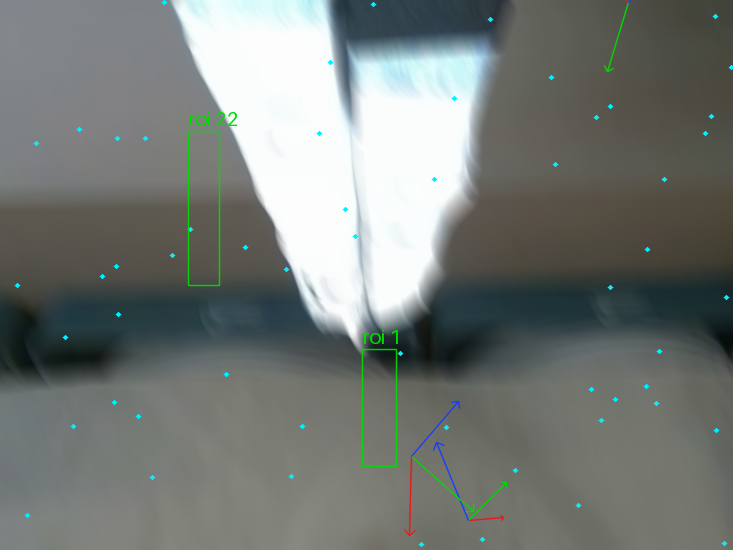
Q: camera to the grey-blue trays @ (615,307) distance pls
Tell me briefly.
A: Maybe 16.8 inches.
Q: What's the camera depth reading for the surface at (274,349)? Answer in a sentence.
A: It's roughly 16.6 inches from the lens.
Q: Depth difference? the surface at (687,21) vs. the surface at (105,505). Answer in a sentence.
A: The surface at (687,21) sits 6.9 inches further back.
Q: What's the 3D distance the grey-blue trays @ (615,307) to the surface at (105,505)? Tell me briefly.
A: roughly 13.0 inches
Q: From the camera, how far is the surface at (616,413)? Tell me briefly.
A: 14.8 inches.
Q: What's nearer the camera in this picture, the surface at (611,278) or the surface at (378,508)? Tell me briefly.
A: The surface at (378,508), I think.
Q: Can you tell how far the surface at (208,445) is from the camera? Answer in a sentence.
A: That's 14.6 inches.
